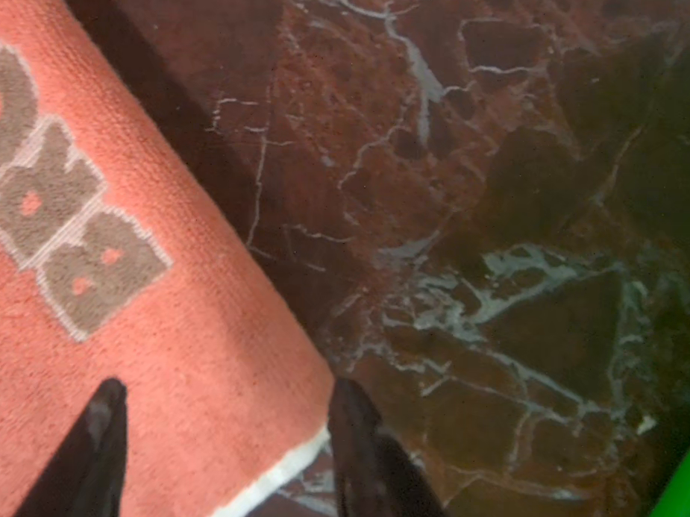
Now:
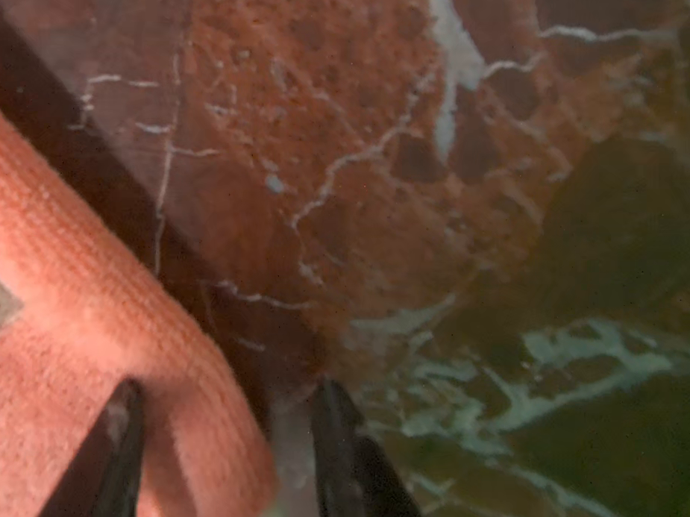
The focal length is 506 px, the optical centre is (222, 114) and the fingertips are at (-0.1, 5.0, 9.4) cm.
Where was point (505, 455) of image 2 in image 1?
[481, 341]
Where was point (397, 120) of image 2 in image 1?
[396, 121]
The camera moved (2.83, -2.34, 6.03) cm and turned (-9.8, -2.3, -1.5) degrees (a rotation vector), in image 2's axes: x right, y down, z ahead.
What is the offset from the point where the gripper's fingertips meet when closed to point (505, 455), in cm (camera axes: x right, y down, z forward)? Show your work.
In image 1: (481, 341)
Lens distortion: small
Corrected for the turn = (481, 341) rotated by (9.8, 2.3, 1.5) degrees = (486, 254)
Disparity in y = 254 − 455 = -201 px
Pixels from centre = 254 − 114 = 140 px
Depth = (focal length × move down − pixels from centre × move ahead) ÷ disparity = (506 × (-2.34) − 140 × 6.03) ÷ (-201) = (-1184.04 − 844.2) ÷ (-201) = -2028.24 ÷ (-201) = 10.1 cm
Right of the camera ≈ 5.7 cm
Down from the camera ≈ 6.4 cm
Offset = (right, down, depth) − fingertips = (5.7, 6.4, 10.1) − (-0.1, 5.0, 9.4) = (5.8, 1.4, 0.7) cm
Between the fingers? no
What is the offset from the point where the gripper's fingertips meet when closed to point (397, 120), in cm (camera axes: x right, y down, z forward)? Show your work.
In image 1: (396, 121)
Lens distortion: small
Corrected for the turn = (396, 121) rotated by (9.8, 2.3, 1.5) degrees = (422, 38)
Disparity in y = 38 − 120 = -82 px
Pixels from centre = 38 − 114 = -76 px
Depth = (focal length × move down − pixels from centre × move ahead) ÷ disparity = (506 × (-2.34) − (-76) × 6.03) ÷ (-82) = (-1184.04 − (-458.28)) ÷ (-82) = -725.76 ÷ (-82) = 8.9 cm
Right of the camera = (x − centre x) × depth ÷ focal length = (397 − 222) × 8.9 ÷ 506 = 3.1 cm
Down from the camera = (y − centre y) × depth ÷ focal length = (120 − 114) × 8.9 ÷ 506 = 0.1 cm
Offset = (right, down, depth) − fingertips = (3.1, 0.1, 8.9) − (-0.1, 5.0, 9.4) = (3.2, -4.9, -0.5) cm
Between the fingers? no
